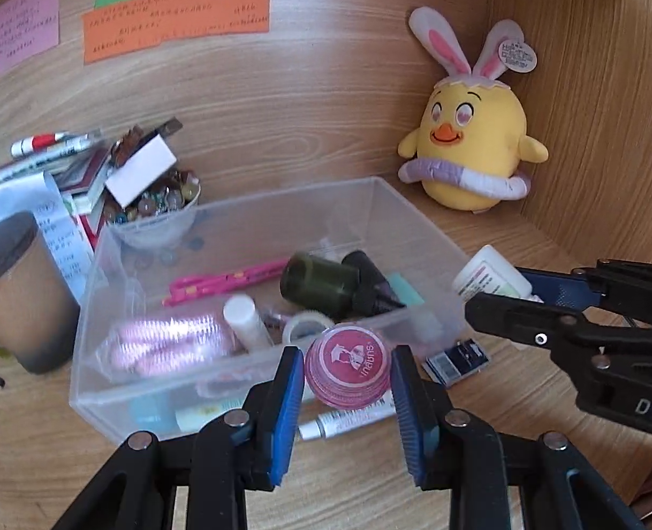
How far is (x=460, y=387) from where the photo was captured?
216 millimetres

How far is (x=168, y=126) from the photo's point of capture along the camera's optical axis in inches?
11.53

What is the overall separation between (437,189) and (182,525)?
1.340ft

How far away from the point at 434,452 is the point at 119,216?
32.4cm

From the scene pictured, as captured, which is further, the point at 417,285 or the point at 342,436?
the point at 417,285

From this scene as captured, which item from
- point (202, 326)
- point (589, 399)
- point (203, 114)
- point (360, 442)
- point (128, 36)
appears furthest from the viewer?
point (203, 114)

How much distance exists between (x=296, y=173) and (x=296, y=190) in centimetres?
15.6

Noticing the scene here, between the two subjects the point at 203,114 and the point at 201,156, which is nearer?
the point at 203,114

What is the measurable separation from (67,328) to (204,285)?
134 millimetres

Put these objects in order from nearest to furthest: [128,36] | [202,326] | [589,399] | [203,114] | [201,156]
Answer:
1. [589,399]
2. [202,326]
3. [128,36]
4. [203,114]
5. [201,156]

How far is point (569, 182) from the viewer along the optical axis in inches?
12.72

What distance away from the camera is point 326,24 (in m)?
0.312

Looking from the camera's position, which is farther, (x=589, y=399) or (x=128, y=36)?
(x=128, y=36)

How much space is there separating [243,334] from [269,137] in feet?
0.981

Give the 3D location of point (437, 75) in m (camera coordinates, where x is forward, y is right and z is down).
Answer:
(0.399, 0.154, -0.275)

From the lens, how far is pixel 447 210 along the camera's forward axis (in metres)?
0.409

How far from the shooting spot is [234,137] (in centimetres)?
36.2

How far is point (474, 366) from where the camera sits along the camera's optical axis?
22.3 centimetres

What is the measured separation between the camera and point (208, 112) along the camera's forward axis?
0.332m

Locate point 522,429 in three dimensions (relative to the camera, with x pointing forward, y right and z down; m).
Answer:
(0.184, 0.139, 0.118)

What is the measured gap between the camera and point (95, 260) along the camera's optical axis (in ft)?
0.646

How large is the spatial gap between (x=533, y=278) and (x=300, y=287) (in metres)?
0.159

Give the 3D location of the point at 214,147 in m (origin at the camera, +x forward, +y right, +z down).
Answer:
(0.359, -0.134, -0.139)
